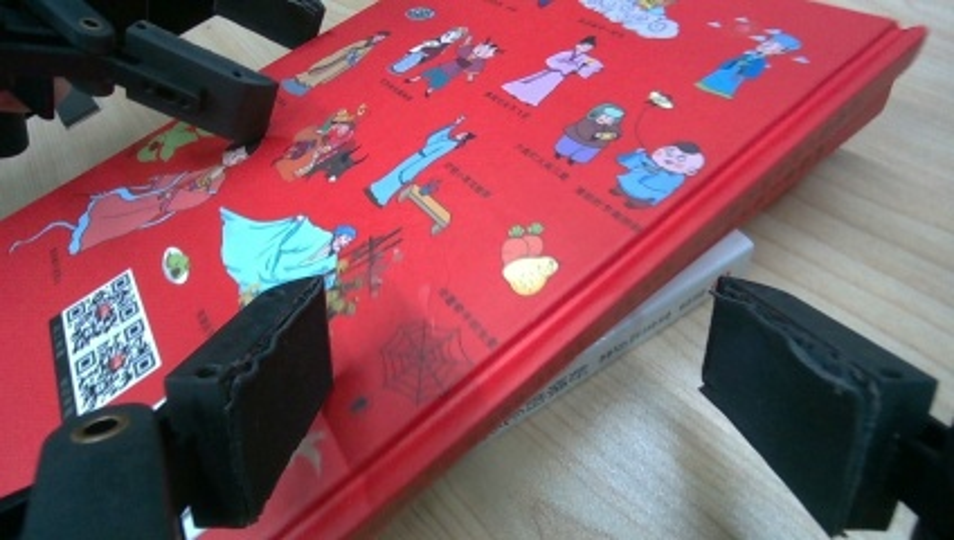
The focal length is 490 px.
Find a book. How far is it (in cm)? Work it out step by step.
Position in the image: (680, 298)
Edges: (494, 436), (750, 244)
Size in pixels = √((750 - 494)² + (436 - 244)²) = 320 px
Actual size ≈ 8.2 cm
Distance from the camera = focal length · actual size / size in pixels = 490 · 8.2 / 320 = 12.6 cm
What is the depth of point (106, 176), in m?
0.17
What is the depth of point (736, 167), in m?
0.12
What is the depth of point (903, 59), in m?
0.13
